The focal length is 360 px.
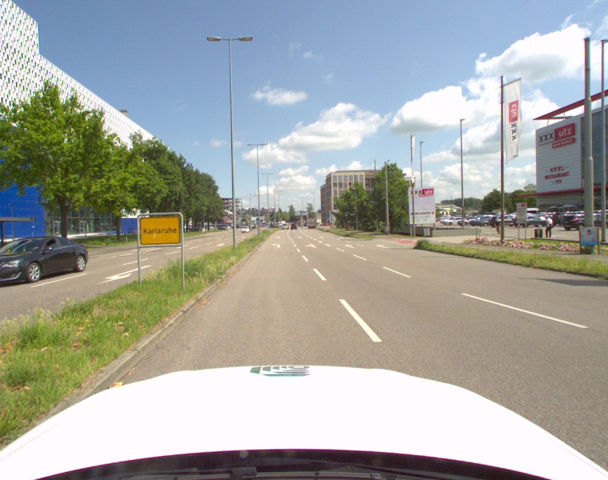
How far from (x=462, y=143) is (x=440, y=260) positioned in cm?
3322

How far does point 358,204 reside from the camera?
78368 millimetres

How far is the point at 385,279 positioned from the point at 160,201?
147ft

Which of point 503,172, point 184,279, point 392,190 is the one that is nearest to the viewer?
point 184,279

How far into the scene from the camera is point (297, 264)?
49.2 ft

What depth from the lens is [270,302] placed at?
708 cm

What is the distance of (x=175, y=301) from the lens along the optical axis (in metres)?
6.20

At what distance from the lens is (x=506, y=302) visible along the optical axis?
7491 millimetres

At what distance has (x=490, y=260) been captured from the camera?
16.9 meters

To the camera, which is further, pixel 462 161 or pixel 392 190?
pixel 392 190

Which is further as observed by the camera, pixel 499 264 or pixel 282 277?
pixel 499 264

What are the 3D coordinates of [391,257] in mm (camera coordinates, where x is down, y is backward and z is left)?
(844, -18427, -4230)

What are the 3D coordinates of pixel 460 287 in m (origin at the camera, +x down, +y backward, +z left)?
(1.14, -9.44, -3.82)

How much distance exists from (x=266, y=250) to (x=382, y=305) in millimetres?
17013

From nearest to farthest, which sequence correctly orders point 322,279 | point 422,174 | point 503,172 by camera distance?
point 322,279 → point 503,172 → point 422,174

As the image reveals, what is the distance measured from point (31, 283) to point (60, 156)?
70.2ft

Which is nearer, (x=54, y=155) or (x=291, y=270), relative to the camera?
(x=291, y=270)

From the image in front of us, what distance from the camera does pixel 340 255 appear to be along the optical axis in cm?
1985

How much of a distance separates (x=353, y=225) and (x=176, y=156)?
39.2m

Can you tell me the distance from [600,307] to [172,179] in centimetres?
5100

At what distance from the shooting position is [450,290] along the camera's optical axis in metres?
8.87

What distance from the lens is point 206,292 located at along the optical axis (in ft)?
26.5

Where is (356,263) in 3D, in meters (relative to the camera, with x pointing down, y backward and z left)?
(0.95, -15.74, -2.14)
